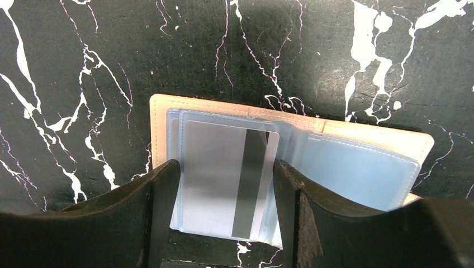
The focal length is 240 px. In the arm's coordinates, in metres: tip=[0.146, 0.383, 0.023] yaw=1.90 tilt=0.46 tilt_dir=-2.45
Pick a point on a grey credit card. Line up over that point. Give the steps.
Grey credit card: pixel (227, 153)
Spot straight below the gripper: (224, 165)
Offset right in the picture ≈ 0.002 m
Offset up in the picture ≈ 0.009 m
Picture right, in the arm's axes = (cos(yaw), sin(yaw)) = (cos(1.90), sin(1.90)) = (-0.323, 0.946)
Picture up, in the arm's axes = (-sin(yaw), cos(yaw)) = (-0.946, -0.323)
Move = offset right * picture right + offset up * picture up = 0.002 * (-0.323, 0.946) + 0.009 * (-0.946, -0.323) = (-0.009, -0.001) m
Target = tip + move = (0.146, 0.383) + (-0.009, -0.001) = (0.137, 0.382) m
Distance to move = sqrt((-0.009)^2 + (-0.001)^2) = 0.009 m
Lined up before moving (within 0.02 m)? 0.009 < 0.02, so yes
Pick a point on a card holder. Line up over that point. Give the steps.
Card holder: pixel (366, 172)
Spot straight below the gripper: (224, 165)
Offset right in the picture ≈ 0.081 m
Offset up in the picture ≈ 0.004 m
Picture right, in the arm's axes = (cos(yaw), sin(yaw)) = (cos(1.90), sin(1.90)) = (-0.323, 0.946)
Picture up, in the arm's axes = (-sin(yaw), cos(yaw)) = (-0.946, -0.323)
Move = offset right * picture right + offset up * picture up = 0.081 * (-0.323, 0.946) + 0.004 * (-0.946, -0.323) = (-0.030, 0.075) m
Target = tip + move = (0.146, 0.383) + (-0.030, 0.075) = (0.116, 0.458) m
Distance to move = sqrt((-0.030)^2 + 0.075^2) = 0.081 m
Lined up before moving (within 0.02 m)? 0.081 >= 0.02, so no
